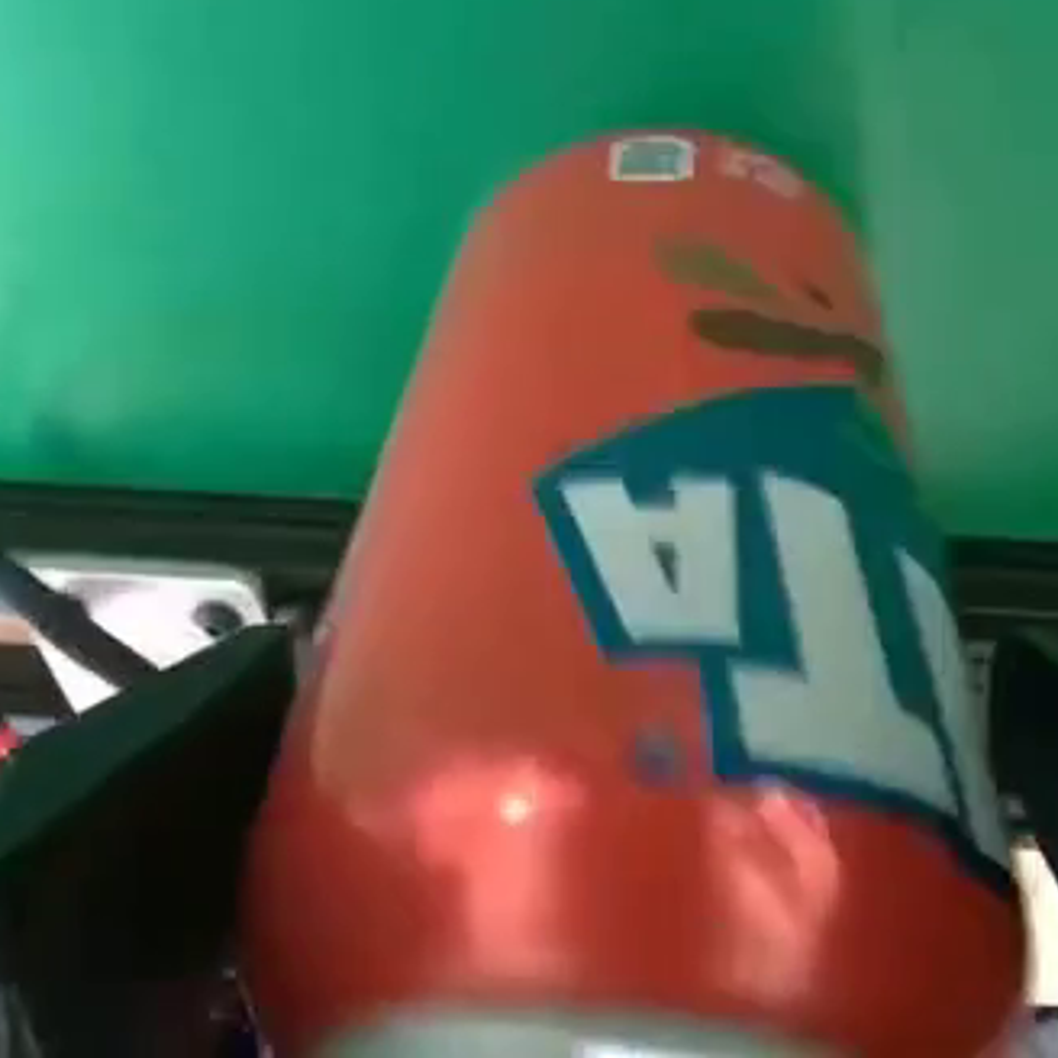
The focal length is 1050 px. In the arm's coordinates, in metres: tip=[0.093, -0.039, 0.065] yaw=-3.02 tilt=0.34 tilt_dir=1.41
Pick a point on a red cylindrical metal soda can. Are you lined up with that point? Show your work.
Red cylindrical metal soda can: pixel (627, 837)
Going straight down, the gripper lands at: (664, 319)
Offset right in the picture: about -0.001 m
Offset up in the picture: about 0.029 m, ignoring height (the point only appears below the landing spot because of the viewpoint)
Picture right, in the arm's axes = (cos(yaw), sin(yaw)) = (cos(-3.02), sin(-3.02)) = (-0.993, -0.121)
Picture up, in the arm's axes = (-sin(yaw), cos(yaw)) = (0.121, -0.993)
Move = offset right * picture right + offset up * picture up = -0.001 * (-0.993, -0.121) + 0.029 * (0.121, -0.993) = (0.005, -0.029) m
Goal = tip + move = (0.093, -0.039) + (0.005, -0.029) = (0.098, -0.068) m
Distance to move = sqrt(0.005^2 + (-0.029)^2) = 0.029 m
Lined up (within 0.02 m)? 0.029 >= 0.02, so no
